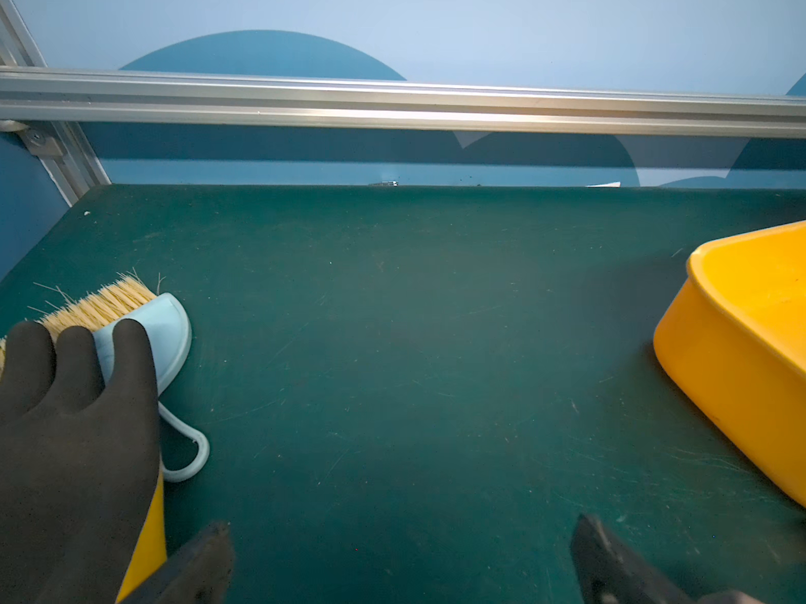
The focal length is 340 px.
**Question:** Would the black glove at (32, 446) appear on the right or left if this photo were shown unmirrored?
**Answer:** Left

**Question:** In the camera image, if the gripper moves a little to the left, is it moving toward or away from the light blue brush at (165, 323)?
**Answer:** Toward

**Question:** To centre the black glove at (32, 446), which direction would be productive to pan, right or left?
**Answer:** Left

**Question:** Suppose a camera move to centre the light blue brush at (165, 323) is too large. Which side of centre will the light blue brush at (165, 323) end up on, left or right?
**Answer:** Right

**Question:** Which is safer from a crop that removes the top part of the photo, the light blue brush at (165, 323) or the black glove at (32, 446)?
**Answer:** The black glove

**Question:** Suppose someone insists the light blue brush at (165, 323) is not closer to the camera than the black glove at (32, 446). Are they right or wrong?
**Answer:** Right

